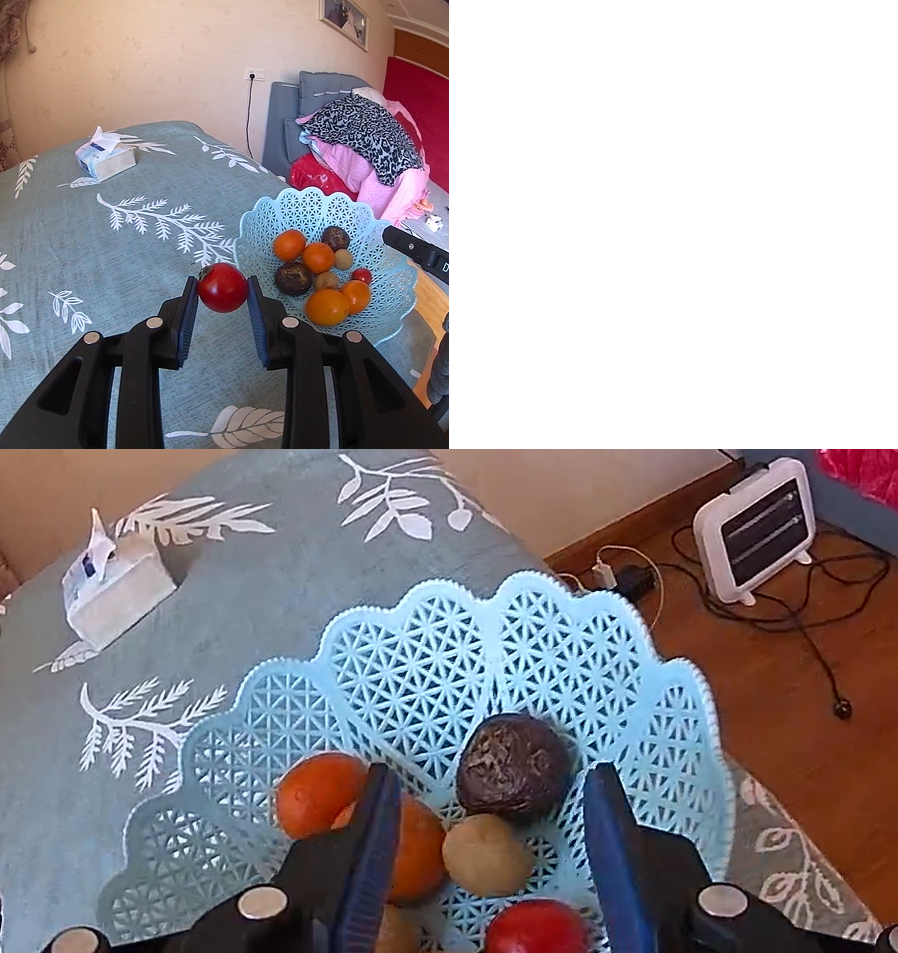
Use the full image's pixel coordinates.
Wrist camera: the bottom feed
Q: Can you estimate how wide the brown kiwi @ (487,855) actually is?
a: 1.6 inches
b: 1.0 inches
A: b
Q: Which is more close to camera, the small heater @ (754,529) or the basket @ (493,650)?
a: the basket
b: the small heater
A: a
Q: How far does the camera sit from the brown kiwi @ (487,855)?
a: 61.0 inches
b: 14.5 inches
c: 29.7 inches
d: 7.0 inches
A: d
